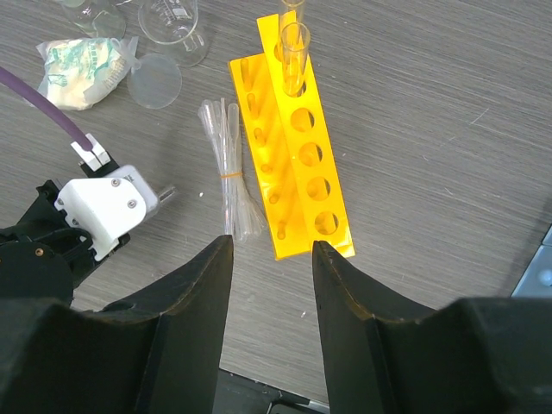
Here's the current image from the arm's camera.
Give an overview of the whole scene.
A robot gripper with two black fingers is over a grey wood-grain table holding what looks like simple lab equipment. Clear containers, a plastic bag with pale contents, a bundle of clear tubes and a bright yellow holder are laid out on it. Another black and white device with a purple cable reaches in from the left.
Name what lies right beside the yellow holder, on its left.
A bundle of clear plastic droppers or pipettes held by an orange band lies there.
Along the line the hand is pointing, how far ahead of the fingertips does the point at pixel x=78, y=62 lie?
roughly 27.1 centimeters
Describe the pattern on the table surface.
The surface is grey with a streaky, wood-like grain.
